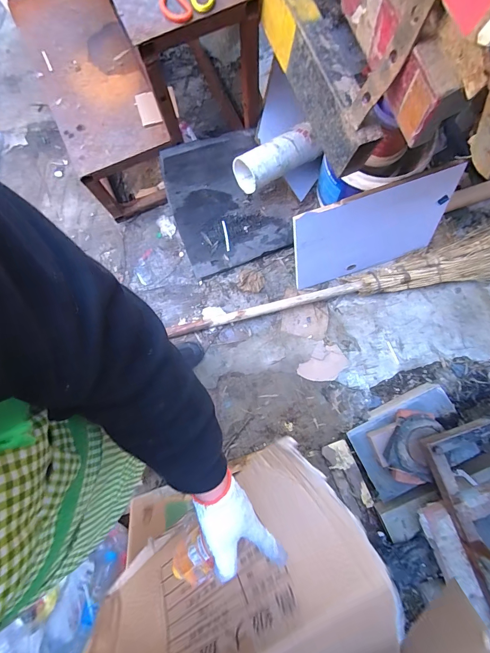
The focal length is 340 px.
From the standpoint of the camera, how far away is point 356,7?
23.79 inches

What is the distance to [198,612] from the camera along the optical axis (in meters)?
0.54

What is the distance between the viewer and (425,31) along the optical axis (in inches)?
19.71

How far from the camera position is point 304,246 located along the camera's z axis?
109.8 centimetres

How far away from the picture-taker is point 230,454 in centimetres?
122.2

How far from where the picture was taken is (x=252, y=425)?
4.075 ft

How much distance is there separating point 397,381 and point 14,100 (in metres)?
2.01

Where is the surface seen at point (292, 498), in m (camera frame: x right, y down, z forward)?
(0.085, 0.305, 0.605)

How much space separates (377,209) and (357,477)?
35.60 inches

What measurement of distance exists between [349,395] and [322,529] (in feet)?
2.41

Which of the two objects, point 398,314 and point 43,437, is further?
point 398,314

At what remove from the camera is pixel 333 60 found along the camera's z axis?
2.288 feet

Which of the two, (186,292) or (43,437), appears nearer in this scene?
(43,437)

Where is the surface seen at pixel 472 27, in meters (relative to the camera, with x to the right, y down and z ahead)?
(0.235, -0.310, 0.357)

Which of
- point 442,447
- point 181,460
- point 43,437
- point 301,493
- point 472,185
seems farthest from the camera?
point 472,185

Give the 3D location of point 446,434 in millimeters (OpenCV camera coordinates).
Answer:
(545, 292, 924)

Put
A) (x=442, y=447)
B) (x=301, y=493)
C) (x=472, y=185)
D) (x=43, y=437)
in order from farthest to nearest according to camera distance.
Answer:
(x=472, y=185) → (x=442, y=447) → (x=301, y=493) → (x=43, y=437)

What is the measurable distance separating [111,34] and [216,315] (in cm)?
101.9

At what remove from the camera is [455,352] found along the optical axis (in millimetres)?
1237

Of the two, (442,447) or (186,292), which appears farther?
(186,292)

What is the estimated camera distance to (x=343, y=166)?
2.447 ft

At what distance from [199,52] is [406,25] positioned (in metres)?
1.26

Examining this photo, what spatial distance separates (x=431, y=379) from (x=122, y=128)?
4.401 ft
